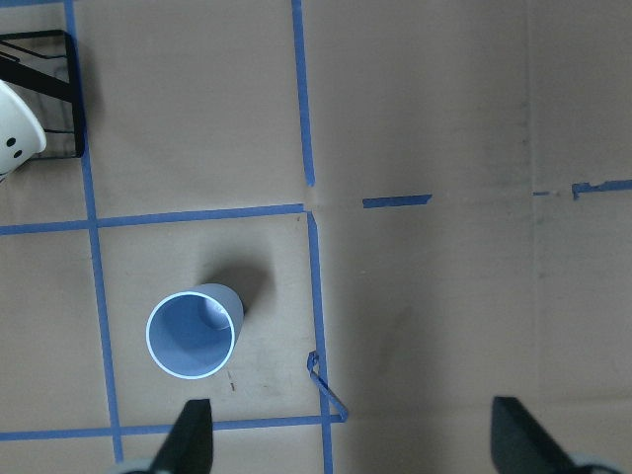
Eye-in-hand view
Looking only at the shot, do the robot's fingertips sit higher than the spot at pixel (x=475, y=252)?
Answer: no
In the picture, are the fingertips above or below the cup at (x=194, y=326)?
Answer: below
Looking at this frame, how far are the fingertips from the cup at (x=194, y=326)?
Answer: 361 mm
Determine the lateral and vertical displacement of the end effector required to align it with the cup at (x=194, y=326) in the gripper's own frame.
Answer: left: 146 mm, down: 71 mm
